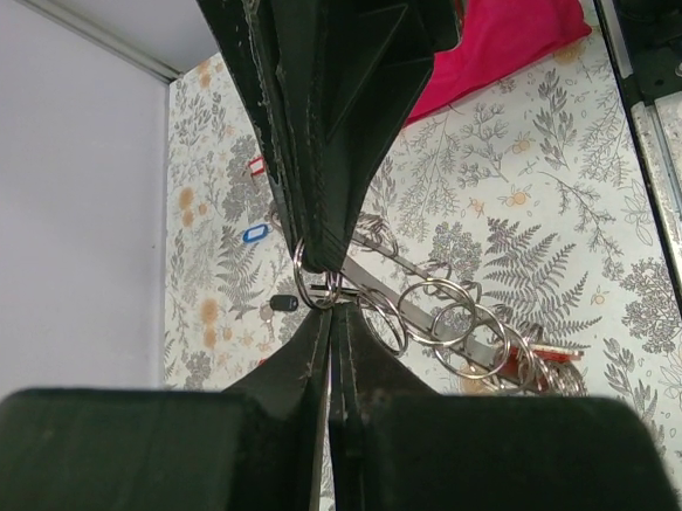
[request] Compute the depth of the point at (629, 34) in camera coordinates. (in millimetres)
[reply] 428 mm or so.
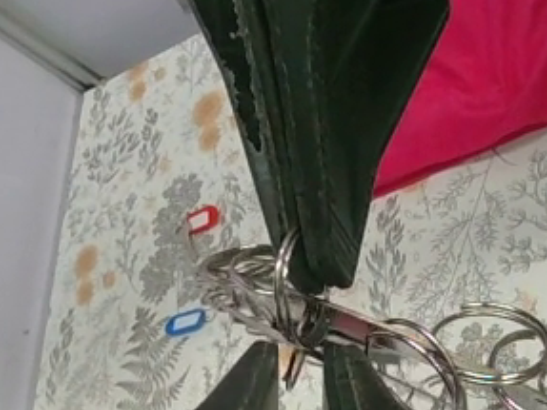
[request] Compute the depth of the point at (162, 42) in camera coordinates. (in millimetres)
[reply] 993 mm or so.
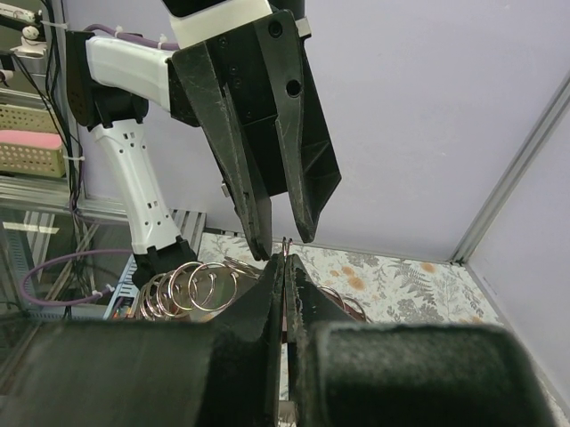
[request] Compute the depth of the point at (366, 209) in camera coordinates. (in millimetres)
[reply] 902 mm or so.
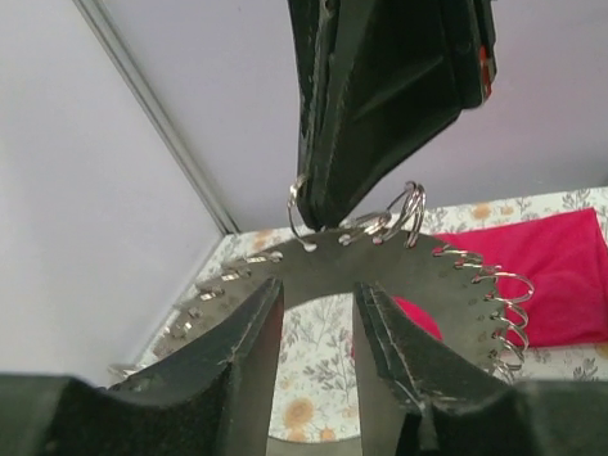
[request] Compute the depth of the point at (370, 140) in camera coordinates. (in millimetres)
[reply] 169 mm or so.
